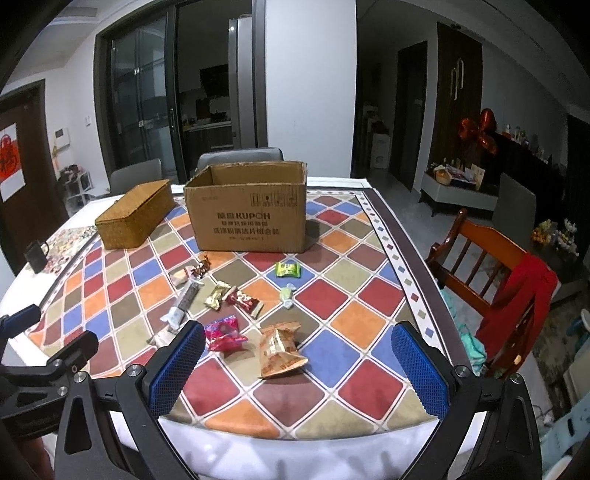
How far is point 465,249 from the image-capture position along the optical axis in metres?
0.51

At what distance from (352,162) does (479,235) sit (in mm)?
1220

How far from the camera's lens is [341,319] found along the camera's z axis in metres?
0.33

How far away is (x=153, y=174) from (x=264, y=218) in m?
0.88

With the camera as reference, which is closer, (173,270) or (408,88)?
(173,270)

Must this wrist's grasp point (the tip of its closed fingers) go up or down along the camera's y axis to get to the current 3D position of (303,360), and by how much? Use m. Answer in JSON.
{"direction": "down", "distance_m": 0.088}

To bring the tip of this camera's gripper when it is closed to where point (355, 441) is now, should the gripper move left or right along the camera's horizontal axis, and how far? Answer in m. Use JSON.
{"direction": "right", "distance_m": 0.063}

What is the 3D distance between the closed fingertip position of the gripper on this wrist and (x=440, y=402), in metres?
0.09

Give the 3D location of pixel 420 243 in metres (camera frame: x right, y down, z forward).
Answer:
(1.046, -0.091, 1.759)

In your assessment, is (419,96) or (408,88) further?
(408,88)

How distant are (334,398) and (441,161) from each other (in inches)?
107.85

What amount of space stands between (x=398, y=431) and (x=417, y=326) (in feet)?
0.56

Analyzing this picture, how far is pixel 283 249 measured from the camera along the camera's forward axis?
0.46m

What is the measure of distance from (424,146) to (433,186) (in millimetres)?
579

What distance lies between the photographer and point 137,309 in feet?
1.09

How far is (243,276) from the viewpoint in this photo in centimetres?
40.9

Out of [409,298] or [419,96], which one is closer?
[409,298]

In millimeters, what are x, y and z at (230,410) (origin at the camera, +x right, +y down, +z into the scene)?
(-82, 188, 220)

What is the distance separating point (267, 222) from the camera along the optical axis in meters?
0.41

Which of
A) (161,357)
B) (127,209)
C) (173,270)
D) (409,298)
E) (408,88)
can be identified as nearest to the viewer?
(161,357)

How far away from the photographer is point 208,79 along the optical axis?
2.66m

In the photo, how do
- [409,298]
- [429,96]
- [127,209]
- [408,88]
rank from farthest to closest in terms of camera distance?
[408,88]
[429,96]
[127,209]
[409,298]

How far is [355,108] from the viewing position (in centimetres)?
126.6

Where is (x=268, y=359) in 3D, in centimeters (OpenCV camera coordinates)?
(-3.7, 12.8, 25.8)

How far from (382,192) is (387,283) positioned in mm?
2508

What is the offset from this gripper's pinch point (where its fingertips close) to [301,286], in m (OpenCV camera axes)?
(0.005, 0.019, 0.261)

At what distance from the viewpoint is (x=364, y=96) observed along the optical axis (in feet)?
10.28
